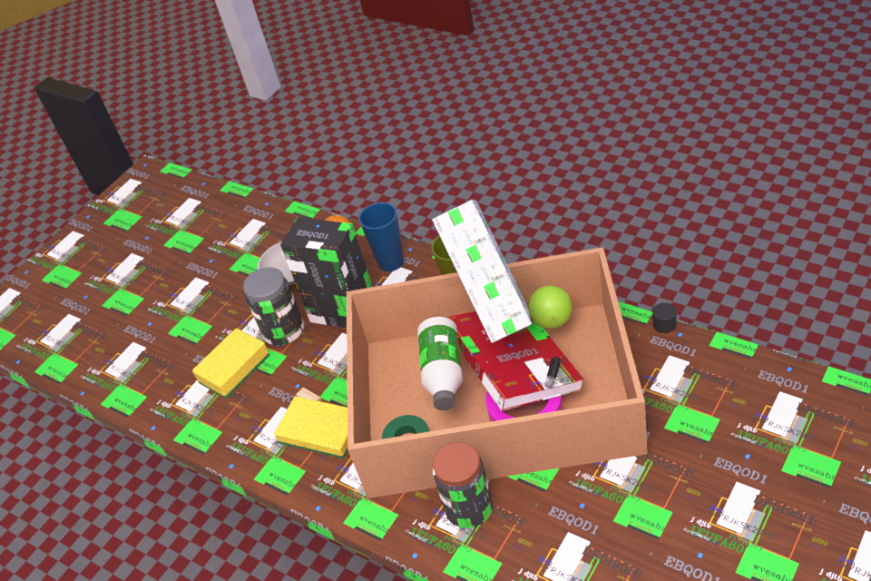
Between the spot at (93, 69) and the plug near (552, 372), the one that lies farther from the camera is the spot at (93, 69).
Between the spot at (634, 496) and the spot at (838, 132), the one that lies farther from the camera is the spot at (838, 132).
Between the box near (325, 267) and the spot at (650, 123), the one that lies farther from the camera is the spot at (650, 123).
